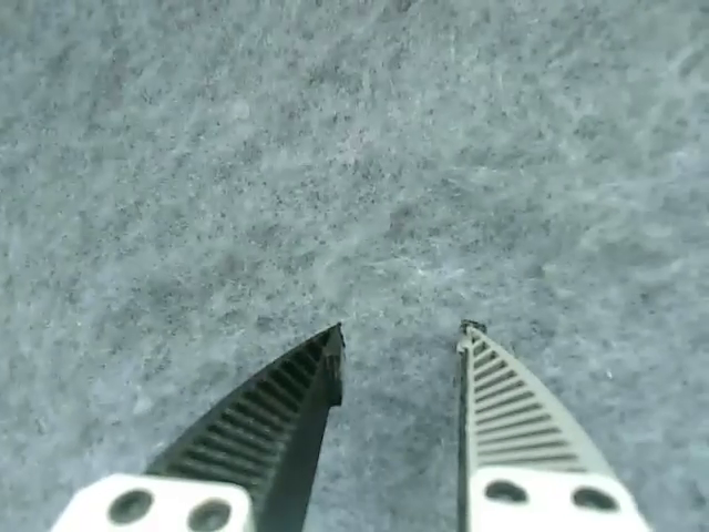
depth to the spot at pixel (511, 222) (cm) = 12.4
depth of the spot at pixel (579, 228) (cm) = 12.0
lens-to-spot at pixel (678, 306) distance (cm) = 11.3
deeper of the spot at pixel (158, 172) and the spot at pixel (598, 264) = spot at pixel (158, 172)
farther item, the spot at pixel (573, 34) vs the spot at pixel (279, 130) = spot at pixel (279, 130)
